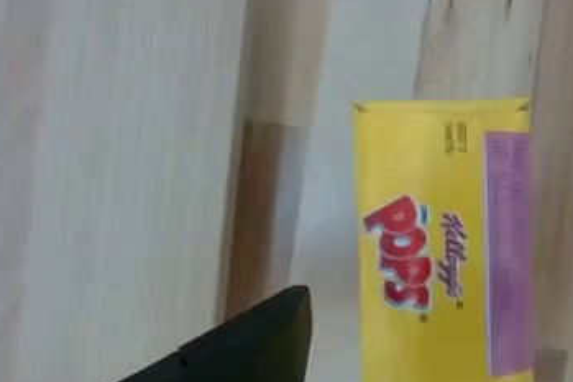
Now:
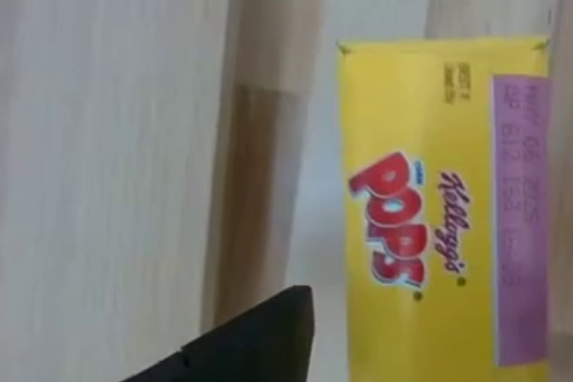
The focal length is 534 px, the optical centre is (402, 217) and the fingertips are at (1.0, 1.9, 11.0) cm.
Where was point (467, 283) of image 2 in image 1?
[465, 306]
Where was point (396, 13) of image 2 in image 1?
[391, 55]
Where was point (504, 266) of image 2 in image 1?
[496, 292]
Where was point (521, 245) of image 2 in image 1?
[510, 274]
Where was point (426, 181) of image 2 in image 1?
[430, 220]
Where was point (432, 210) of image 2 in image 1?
[435, 245]
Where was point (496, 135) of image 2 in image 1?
[488, 182]
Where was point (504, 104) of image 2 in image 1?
[495, 155]
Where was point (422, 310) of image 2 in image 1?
[427, 329]
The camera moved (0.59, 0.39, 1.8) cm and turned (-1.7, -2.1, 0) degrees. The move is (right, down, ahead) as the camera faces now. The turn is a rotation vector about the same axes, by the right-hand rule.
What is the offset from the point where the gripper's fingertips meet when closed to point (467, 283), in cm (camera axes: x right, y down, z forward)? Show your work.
In image 1: (465, 306)
Lens distortion: small
With the camera's turn undone = (465, 306) rotated by (1.7, 2.1, 0) degrees = (485, 290)
Parallax in x = 485 - 467 = 18 px
Pixels from centre = 485 - 402 = 83 px
Depth = (focal length × move right - pixels from centre × move ahead) / parallax = (534 × 0.59 - 83 × 1.8) / 18 = (315.06 - 149.4) / 18 = 165.66 / 18 = 9.2 cm
Right of the camera = (x - centre x) × depth / focal length = (467 - 402) × 9.2 / 534 = 1.1 cm
Down from the camera = (y - centre y) × depth / focal length = (283 - 217) × 9.2 / 534 = 1.1 cm
Offset = (right, down, depth) - fingertips = (1.1, 1.1, 9.2) - (1.0, 1.9, 11.0) = (0.1, -0.8, -1.8) cm
Between the fingers? maybe
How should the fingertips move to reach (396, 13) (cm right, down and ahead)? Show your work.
In image 1: (391, 55)
Lens distortion: small
With the camera's turn undone = (391, 55) rotated by (1.7, 2.1, 0) degrees = (411, 38)
Parallax in y = 38 - 13 = 25 px
Pixels from centre = 38 - 217 = -179 px
Depth = (focal length × move down - pixels from centre × move ahead) / parallax = (534 × 0.39 - (-179) × 1.8) / 25 = (208.26 - (-322.2)) / 25 = 530.46 / 25 = 21.2 cm
Right of the camera = (x - centre x) × depth / focal length = (396 - 402) × 21.2 / 534 = -0.2 cm
Down from the camera = (y - centre y) × depth / focal length = (13 - 217) × 21.2 / 534 = -8.1 cm
Offset = (right, down, depth) - fingertips = (-0.2, -8.1, 21.2) - (1.0, 1.9, 11.0) = (-1.2, -10.0, 10.2) cm
Between the fingers? no
